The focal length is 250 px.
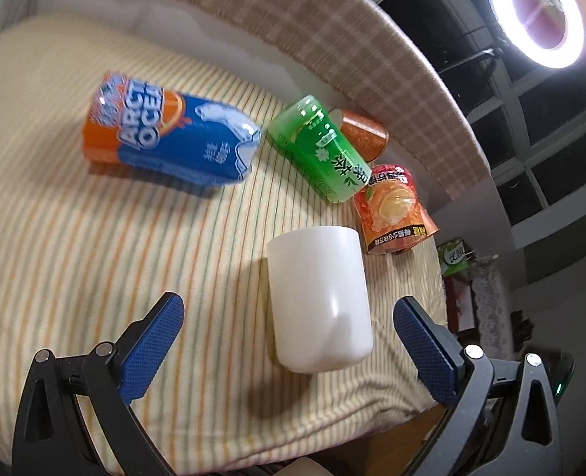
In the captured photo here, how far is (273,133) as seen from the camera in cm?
24.8

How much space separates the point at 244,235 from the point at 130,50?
0.825ft

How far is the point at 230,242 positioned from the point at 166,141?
0.091m

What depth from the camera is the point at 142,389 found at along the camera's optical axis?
64mm

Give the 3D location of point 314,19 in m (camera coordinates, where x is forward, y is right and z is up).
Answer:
(0.213, 0.027, 0.253)

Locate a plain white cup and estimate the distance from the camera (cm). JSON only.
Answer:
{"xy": [318, 298], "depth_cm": 15.0}

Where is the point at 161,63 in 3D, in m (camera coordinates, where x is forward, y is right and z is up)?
(0.204, -0.146, 0.192)

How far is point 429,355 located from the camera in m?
0.074

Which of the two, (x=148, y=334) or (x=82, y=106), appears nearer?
(x=148, y=334)

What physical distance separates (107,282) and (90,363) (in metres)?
0.087

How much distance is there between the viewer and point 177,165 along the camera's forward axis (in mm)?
146

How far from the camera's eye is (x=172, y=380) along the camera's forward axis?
12.7 centimetres

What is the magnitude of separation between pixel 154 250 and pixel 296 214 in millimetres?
140

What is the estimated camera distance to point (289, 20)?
21.5cm

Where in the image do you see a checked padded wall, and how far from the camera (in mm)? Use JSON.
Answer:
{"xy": [346, 47], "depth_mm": 244}

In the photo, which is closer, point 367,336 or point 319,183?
point 367,336

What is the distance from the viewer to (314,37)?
0.772 feet

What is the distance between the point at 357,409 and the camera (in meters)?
0.203

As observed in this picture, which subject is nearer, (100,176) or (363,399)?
(100,176)
